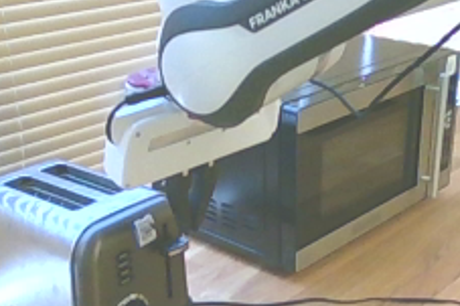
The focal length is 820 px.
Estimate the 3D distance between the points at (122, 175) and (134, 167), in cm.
1.4
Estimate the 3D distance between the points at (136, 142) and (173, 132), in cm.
4.4
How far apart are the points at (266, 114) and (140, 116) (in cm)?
15.8
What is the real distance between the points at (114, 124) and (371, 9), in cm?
30.7
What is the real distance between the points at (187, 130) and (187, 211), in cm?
11.0
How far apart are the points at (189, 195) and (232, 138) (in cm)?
7.6
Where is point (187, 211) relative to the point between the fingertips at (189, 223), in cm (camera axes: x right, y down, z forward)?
0.1, -1.2, -3.2
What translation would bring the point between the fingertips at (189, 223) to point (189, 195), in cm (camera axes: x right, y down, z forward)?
0.4, -2.8, -4.6
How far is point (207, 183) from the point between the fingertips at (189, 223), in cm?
6.1
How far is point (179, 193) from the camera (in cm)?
86.2
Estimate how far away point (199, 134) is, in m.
0.818
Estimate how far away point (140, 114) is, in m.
0.764
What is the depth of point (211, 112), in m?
0.635
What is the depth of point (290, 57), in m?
0.582
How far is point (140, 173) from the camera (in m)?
0.795
